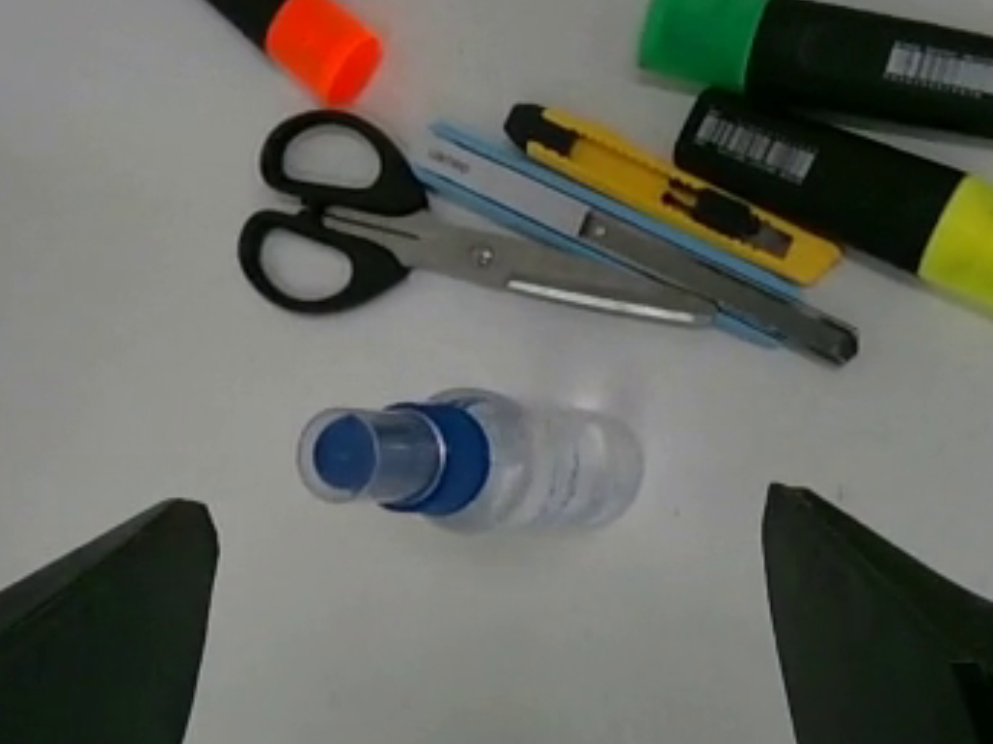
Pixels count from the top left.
Shifting my gaze from the blue-capped bottle at pixel (479, 464) to the yellow-ended highlighter at pixel (884, 204) in this shot, do my eyes move left or right?
right
Which arrow key, right or left, moves a cursor on this image from the black-handled scissors toward the yellow-ended highlighter at pixel (884, 204)?
right
If a sonar at the camera pinged, whose echo would come back last, the black-handled scissors or the blue-capped bottle at pixel (479, 464)?
the black-handled scissors
Suppose the gripper grabbed at its current spot and missed the green-ended highlighter at pixel (846, 53); from the camera's view, was the green-ended highlighter at pixel (846, 53) to the left or right of the miss?
right
In standard image coordinates, is the x value of the orange-ended highlighter at pixel (267, 1) greater than half the image width?
no
Seen from the camera, does reaching the black-handled scissors from its right put the hand between the green-ended highlighter at pixel (846, 53) and the black-handled scissors?
yes
